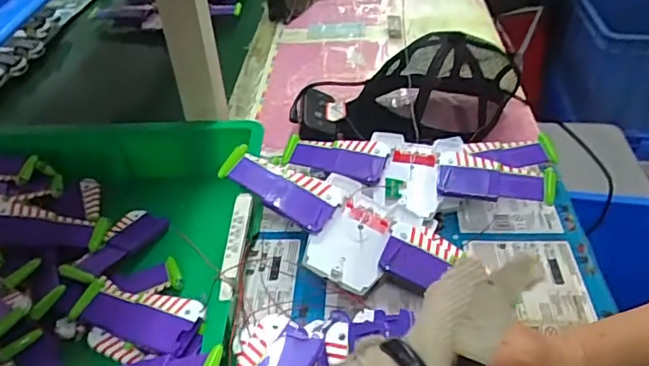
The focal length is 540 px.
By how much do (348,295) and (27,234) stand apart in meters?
0.332

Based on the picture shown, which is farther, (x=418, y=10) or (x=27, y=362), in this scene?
(x=418, y=10)

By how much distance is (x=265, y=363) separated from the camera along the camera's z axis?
391 millimetres

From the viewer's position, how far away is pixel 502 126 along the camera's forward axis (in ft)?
2.418

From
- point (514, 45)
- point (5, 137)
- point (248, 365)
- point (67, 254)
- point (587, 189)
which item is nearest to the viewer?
point (248, 365)

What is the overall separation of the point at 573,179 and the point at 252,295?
0.595 metres

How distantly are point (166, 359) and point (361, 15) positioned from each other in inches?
30.95

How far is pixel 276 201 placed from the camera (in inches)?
20.51

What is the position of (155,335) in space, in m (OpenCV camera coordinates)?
(-0.145, 0.131, 0.461)

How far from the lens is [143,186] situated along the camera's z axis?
65.4cm

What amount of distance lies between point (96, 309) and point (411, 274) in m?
0.292

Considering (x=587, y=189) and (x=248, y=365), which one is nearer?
(x=248, y=365)

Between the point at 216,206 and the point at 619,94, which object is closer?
the point at 216,206

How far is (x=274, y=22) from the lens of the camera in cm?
99.1

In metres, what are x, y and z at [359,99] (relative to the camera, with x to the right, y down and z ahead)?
(0.050, -0.120, 0.770)

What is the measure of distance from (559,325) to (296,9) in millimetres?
747

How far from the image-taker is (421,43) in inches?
27.26

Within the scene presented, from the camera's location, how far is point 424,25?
0.971m

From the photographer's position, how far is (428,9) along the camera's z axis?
3.480 feet

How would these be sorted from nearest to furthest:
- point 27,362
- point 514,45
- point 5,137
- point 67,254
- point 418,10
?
point 27,362, point 67,254, point 5,137, point 418,10, point 514,45

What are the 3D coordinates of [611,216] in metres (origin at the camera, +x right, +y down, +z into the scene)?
(0.463, 0.053, 0.867)

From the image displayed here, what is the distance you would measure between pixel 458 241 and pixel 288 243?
0.183 meters

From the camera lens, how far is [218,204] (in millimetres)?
646
